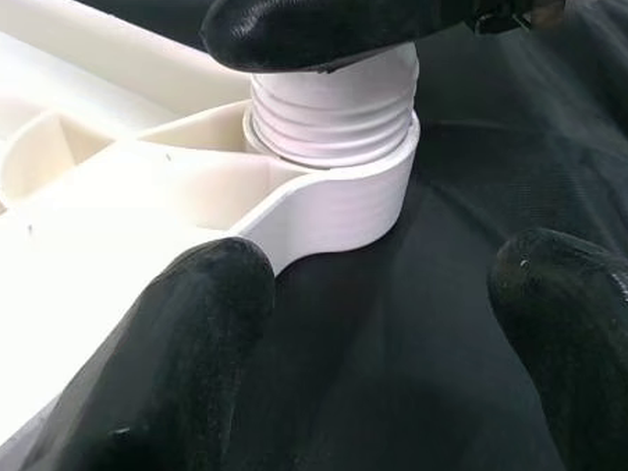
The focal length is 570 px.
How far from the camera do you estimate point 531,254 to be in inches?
3.42

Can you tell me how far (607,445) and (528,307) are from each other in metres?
0.025

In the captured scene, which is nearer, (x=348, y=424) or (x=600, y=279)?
(x=600, y=279)

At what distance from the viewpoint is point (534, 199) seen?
17.3cm

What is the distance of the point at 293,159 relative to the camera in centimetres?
13.5

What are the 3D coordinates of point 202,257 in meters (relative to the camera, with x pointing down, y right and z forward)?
(0.003, -0.017, 0.090)

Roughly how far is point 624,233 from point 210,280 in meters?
0.143

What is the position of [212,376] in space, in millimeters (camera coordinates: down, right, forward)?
(18, -13, 73)

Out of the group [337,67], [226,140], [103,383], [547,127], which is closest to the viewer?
[103,383]

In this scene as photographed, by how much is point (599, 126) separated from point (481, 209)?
0.222ft

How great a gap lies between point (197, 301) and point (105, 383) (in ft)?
0.053

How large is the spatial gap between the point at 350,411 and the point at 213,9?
8.8 cm

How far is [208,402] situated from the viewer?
7.2cm

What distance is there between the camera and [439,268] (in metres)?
0.157

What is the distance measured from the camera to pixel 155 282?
8.5cm

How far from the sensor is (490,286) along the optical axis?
0.097 metres

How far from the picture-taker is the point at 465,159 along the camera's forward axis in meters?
0.185

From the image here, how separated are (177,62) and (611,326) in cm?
15.6

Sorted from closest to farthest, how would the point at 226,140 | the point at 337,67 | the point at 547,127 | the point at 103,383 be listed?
the point at 103,383 < the point at 337,67 < the point at 226,140 < the point at 547,127

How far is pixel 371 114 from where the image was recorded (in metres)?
0.130

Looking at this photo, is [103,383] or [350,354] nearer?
[103,383]

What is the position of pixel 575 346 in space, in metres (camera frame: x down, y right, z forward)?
(0.014, 0.033, 0.072)

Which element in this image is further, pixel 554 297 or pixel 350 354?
pixel 350 354
